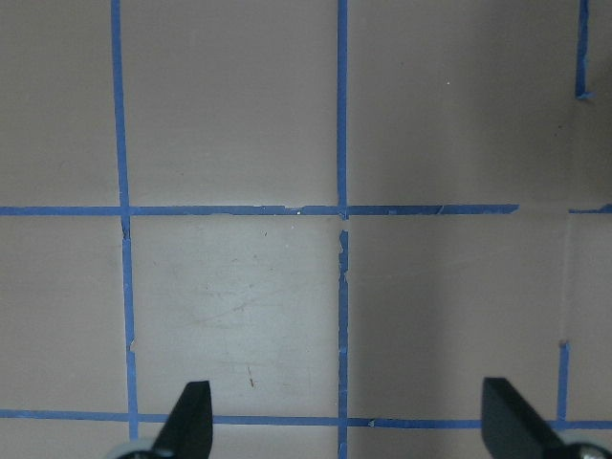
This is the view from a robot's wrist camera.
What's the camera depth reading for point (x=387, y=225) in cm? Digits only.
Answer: 47.3
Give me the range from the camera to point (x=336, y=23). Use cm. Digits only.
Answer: 45.4
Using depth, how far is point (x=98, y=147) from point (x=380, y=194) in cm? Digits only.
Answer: 30.8
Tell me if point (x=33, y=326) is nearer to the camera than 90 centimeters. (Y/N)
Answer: Y
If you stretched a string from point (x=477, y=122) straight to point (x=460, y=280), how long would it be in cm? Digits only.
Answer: 16.7
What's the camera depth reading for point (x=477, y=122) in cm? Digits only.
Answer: 45.8
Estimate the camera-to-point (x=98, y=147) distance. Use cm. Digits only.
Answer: 47.9
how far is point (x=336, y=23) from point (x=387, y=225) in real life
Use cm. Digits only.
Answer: 21.6
